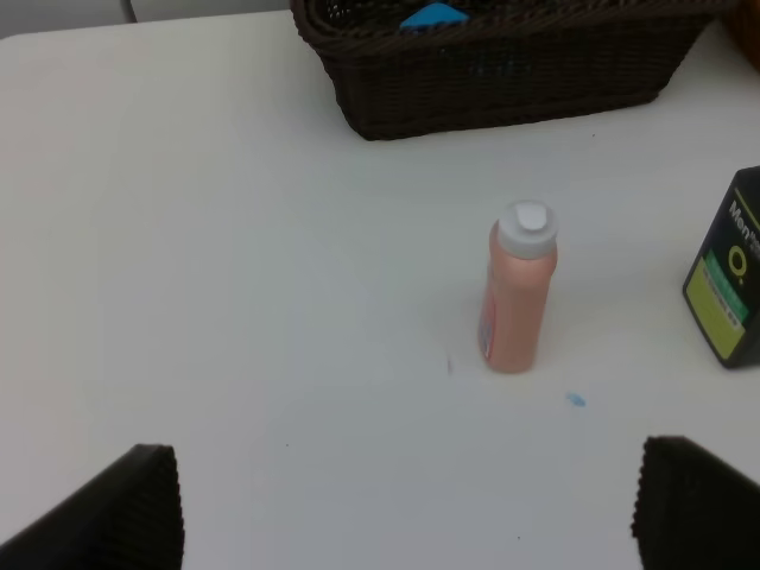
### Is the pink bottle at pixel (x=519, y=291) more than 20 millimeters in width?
Yes

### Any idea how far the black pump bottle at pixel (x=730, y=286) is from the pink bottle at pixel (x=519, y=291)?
Approx. 122 millimeters

